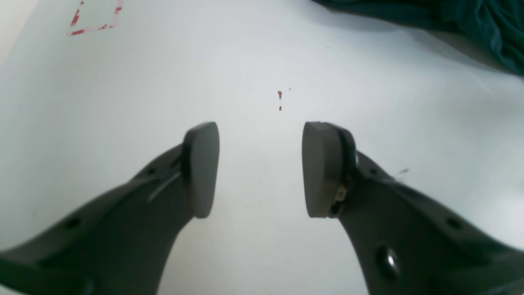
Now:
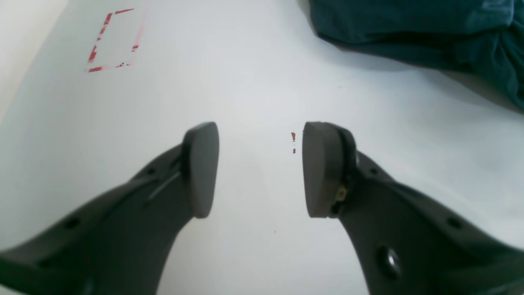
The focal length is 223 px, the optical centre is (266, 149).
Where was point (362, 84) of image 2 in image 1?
[350, 44]
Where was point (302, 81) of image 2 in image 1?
[290, 42]
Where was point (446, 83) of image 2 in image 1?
[432, 42]
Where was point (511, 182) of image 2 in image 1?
[487, 134]
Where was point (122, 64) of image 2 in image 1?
[104, 26]
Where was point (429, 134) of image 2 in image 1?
[413, 91]
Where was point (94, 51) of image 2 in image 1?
[77, 14]
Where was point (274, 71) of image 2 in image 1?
[262, 33]
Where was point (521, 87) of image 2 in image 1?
[504, 44]
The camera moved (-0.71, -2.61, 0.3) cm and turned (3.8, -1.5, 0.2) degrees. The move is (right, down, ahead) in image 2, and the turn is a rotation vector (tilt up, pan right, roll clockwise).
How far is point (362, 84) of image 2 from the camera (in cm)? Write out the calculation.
Same point in image 1: (350, 44)
Lens distortion: small
Corrected for the turn = (350, 44) rotated by (-3.8, 1.5, -0.2) degrees = (354, 60)
Parallax in y = 60 − 84 = -24 px
Pixels from centre = 60 − 149 = -89 px
Depth = (focal length × move down − pixels from centre × move ahead) / parallax = (223 × (-2.61) − (-89) × 0.3) / (-24) = (-582.03 − (-26.7)) / (-24) = -555.33 / (-24) = 23.1 cm
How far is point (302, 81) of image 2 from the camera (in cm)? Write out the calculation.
Same point in image 1: (290, 42)
Lens distortion: small
Corrected for the turn = (290, 42) rotated by (-3.8, 1.5, -0.2) degrees = (295, 59)
Parallax in y = 59 − 81 = -22 px
Pixels from centre = 59 − 149 = -90 px
Depth = (focal length × move down − pixels from centre × move ahead) / parallax = (223 × (-2.61) − (-90) × 0.3) / (-22) = (-582.03 − (-27)) / (-22) = -555.03 / (-22) = 25.2 cm
